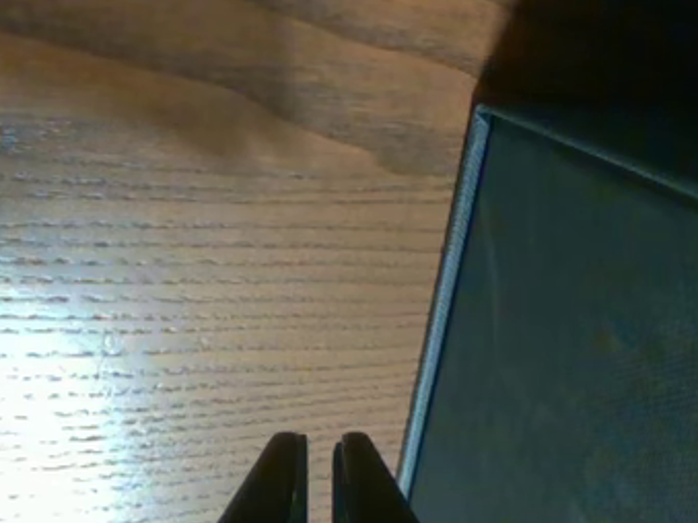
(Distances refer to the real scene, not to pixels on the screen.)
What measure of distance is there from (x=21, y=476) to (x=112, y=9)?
9.2cm

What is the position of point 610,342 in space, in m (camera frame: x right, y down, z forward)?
(0.041, 0.013, 0.109)

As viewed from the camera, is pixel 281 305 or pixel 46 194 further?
pixel 281 305

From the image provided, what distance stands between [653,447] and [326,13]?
0.088m

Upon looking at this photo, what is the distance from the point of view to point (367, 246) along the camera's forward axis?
14.2 centimetres

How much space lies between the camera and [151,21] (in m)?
0.103

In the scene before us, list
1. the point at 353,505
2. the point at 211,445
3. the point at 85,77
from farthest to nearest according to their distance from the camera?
1. the point at 211,445
2. the point at 85,77
3. the point at 353,505

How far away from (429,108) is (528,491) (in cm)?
7.7

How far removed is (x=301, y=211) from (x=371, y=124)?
0.022 meters

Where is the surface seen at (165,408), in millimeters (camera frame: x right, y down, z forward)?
(-38, 30, 138)

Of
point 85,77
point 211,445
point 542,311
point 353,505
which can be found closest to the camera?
point 353,505

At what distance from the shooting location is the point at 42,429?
0.128 m

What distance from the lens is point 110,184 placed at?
0.369ft

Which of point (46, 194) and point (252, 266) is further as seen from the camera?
point (252, 266)

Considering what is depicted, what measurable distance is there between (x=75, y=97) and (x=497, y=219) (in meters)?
0.081

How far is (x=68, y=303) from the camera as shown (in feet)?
0.390

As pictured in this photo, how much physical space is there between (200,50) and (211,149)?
0.057ft

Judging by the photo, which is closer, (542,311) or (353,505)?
(353,505)

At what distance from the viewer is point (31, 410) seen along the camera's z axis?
125 mm

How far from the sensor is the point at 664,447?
0.103m

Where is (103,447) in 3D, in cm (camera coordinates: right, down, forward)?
(-5.0, 3.8, 13.6)

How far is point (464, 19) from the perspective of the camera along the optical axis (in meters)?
0.128

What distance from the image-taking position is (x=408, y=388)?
168 mm
